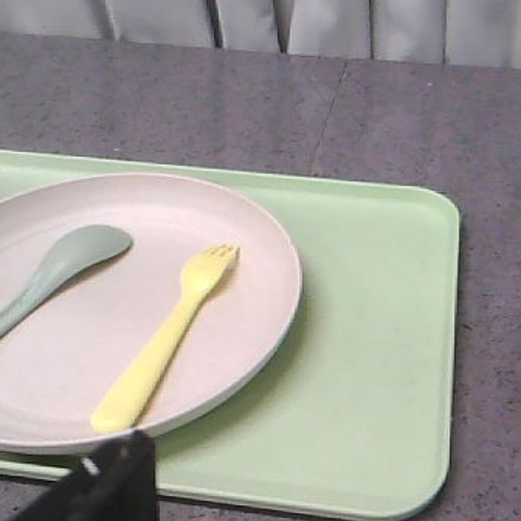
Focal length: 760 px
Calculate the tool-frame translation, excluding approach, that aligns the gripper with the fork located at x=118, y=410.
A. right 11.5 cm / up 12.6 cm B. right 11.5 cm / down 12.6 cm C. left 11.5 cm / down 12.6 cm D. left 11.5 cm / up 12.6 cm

C.

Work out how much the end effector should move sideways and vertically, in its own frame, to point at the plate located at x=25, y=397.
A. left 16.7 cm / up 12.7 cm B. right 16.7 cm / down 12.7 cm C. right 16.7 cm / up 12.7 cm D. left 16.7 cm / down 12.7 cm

D.

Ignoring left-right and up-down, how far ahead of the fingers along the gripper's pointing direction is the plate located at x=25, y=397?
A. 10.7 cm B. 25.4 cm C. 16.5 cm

B.

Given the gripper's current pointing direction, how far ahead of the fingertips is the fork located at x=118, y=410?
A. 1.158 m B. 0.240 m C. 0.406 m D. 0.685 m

B.

